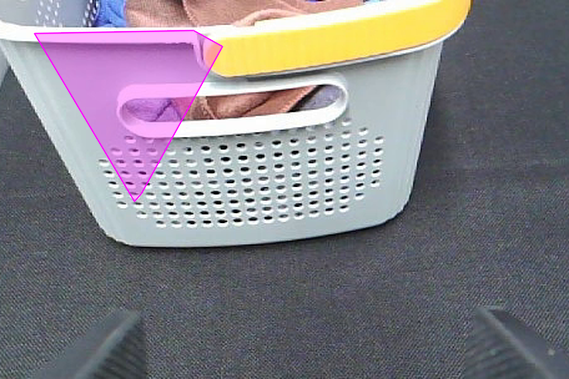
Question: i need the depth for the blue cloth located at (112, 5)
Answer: roughly 50.0 centimeters

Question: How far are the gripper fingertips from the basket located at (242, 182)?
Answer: roughly 26.5 centimeters

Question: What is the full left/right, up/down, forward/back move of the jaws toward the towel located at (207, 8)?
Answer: left: 6.8 centimeters, up: 3.7 centimeters, forward: 39.0 centimeters

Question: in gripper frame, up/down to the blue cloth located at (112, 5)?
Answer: up: 3.6 centimeters

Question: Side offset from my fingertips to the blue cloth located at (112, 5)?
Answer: left: 14.8 centimeters

